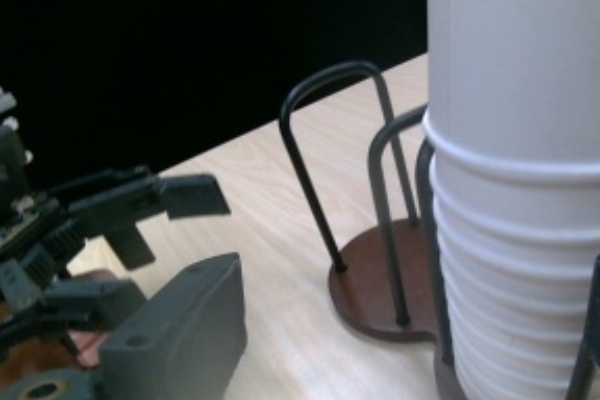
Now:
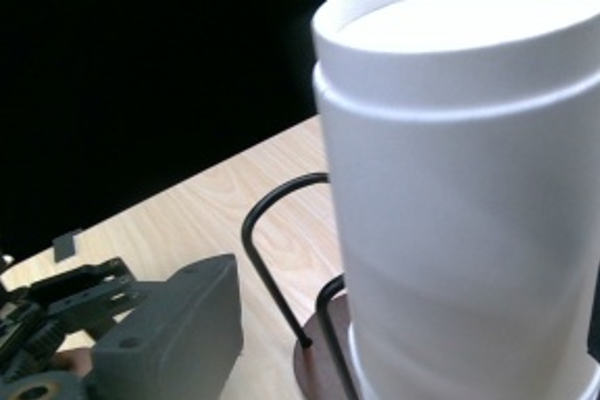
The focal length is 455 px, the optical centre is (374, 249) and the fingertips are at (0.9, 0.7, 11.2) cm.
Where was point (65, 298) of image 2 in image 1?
[87, 198]
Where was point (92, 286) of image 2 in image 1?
[116, 186]
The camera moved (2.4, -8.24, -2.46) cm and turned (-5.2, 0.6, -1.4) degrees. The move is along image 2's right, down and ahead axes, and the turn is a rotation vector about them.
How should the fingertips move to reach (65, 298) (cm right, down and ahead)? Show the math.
Same point in image 1: (87, 198)
Lens distortion: small
Corrected for the turn = (87, 198) rotated by (5.2, -0.6, 1.4) degrees = (78, 148)
Shift in y = 148 - 298 = -150 px
Pixels from centre = 148 - 249 = -101 px
Depth = (focal length × move down - pixels from centre × move ahead) / shift = (455 × (-8.24) - (-101) × (-2.46)) / (-150) = (-3749.2 - 248.46) / (-150) = -3997.66 / (-150) = 26.7 cm
Right of the camera ≈ -18.3 cm
Down from the camera ≈ 2.9 cm
From the fingertips = (right, down, depth) - fingertips = (-18.3, 2.9, 26.7) - (0.9, 0.7, 11.2) = (-19.2, 2.2, 15.5) cm
Between the fingers? no
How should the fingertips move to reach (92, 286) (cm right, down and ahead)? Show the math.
Same point in image 1: (116, 186)
Lens distortion: small
Corrected for the turn = (116, 186) rotated by (5.2, -0.6, 1.4) degrees = (107, 136)
Shift in y = 136 - 286 = -150 px
Pixels from centre = 136 - 249 = -113 px
Depth = (focal length × move down - pixels from centre × move ahead) / shift = (455 × (-8.24) - (-113) × (-2.46)) / (-150) = (-3749.2 - 277.98) / (-150) = -4027.18 / (-150) = 26.8 cm
Right of the camera = (x - centre x) × depth / focal length = (92 - 374) × 26.8 / 455 = -16.6 cm
Down from the camera = (y - centre y) × depth / focal length = (286 - 249) × 26.8 / 455 = 2.2 cm
From the fingertips = (right, down, depth) - fingertips = (-16.6, 2.2, 26.8) - (0.9, 0.7, 11.2) = (-17.5, 1.5, 15.6) cm
Between the fingers? no
